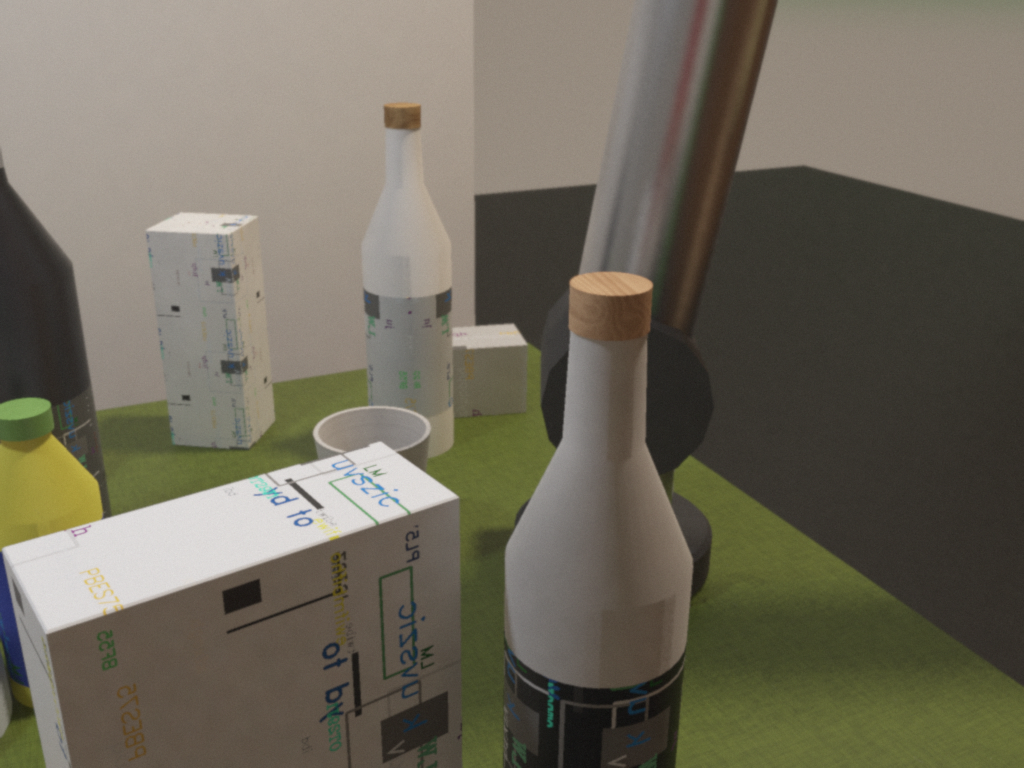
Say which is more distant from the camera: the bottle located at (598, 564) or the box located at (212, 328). the box
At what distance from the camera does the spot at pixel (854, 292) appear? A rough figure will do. about 4056 mm
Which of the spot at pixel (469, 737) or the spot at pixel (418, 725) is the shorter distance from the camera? the spot at pixel (418, 725)
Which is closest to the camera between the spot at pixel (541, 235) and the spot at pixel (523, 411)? the spot at pixel (523, 411)
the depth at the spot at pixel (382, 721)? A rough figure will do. about 425 mm
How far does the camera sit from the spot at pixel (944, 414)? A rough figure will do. about 2961 mm
